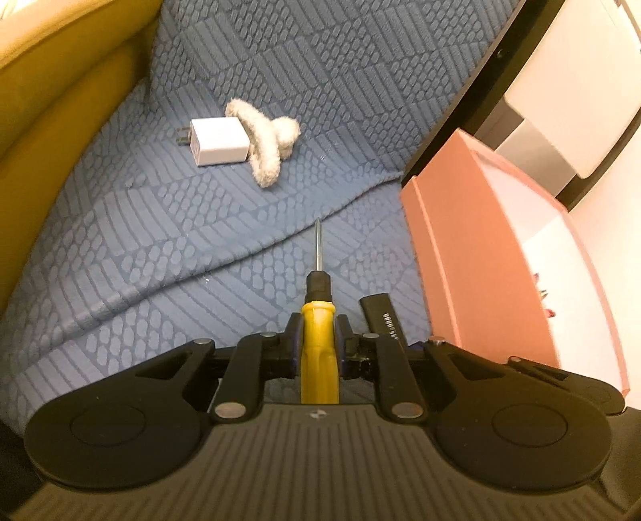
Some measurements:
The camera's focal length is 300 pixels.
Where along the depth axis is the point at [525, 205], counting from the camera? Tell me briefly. Estimated at 39.2 cm.
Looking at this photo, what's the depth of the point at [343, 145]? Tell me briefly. The point at [343, 145] sits about 34.8 cm away.
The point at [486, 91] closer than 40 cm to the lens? yes
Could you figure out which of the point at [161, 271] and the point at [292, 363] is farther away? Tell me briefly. I'd go with the point at [161, 271].
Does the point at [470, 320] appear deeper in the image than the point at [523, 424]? yes
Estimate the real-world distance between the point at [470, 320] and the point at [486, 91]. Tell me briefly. roughly 26.1 cm
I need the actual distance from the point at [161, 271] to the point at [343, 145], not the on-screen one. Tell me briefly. roughly 25.6 cm
